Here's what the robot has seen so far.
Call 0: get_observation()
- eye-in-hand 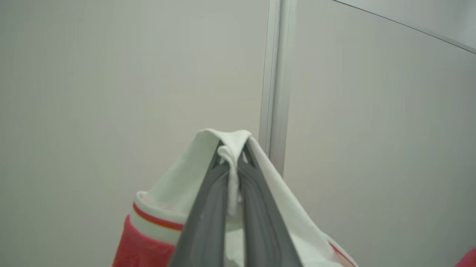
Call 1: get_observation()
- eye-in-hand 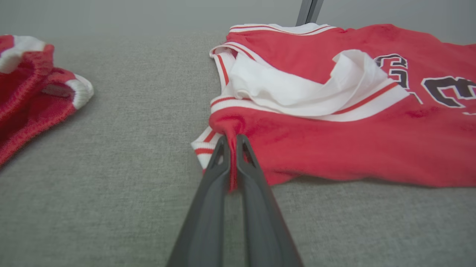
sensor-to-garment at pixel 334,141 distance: 121 millimeters.
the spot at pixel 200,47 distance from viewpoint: 228 millimeters.
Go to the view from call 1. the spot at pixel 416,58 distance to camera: 208 millimeters.
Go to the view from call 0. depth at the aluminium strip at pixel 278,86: 426 millimeters.
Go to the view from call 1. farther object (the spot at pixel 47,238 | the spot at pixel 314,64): The spot at pixel 314,64.
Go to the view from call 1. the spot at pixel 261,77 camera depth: 138 millimeters.
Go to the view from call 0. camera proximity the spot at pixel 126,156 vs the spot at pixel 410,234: The spot at pixel 126,156.
